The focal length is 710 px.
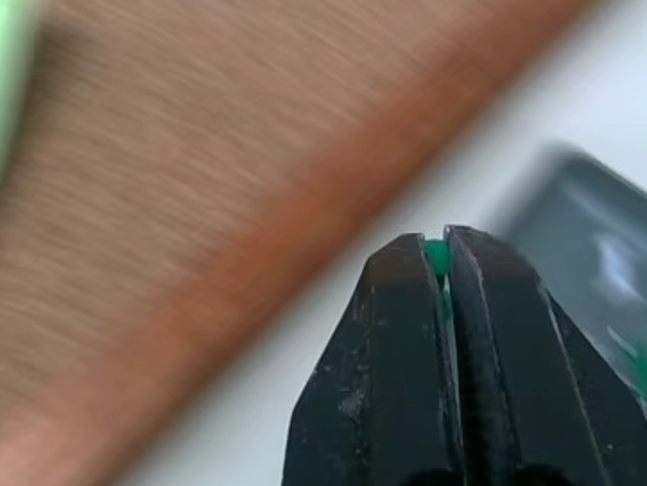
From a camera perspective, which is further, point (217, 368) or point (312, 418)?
point (217, 368)

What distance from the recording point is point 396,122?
6.32 inches

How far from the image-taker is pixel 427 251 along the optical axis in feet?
0.297

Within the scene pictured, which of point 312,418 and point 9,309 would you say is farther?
point 9,309

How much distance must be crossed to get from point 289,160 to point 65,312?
0.179 ft

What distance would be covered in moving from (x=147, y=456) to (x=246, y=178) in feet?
0.191

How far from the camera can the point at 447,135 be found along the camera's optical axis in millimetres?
164

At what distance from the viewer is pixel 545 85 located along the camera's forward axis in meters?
0.179

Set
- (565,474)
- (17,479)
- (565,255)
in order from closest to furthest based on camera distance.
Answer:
(565,474) → (17,479) → (565,255)

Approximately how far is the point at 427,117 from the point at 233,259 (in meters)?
0.056

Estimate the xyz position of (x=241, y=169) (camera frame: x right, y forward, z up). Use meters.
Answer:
(-0.018, 0.155, 0.016)

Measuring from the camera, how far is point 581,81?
0.181 meters

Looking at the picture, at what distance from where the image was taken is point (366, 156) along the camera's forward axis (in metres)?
0.156

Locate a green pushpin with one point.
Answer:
[432, 259]

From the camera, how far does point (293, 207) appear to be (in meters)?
0.150

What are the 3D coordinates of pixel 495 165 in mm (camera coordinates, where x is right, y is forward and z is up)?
(41, 167, 19)

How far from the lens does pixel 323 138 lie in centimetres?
15.8

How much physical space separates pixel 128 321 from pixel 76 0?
8.8cm
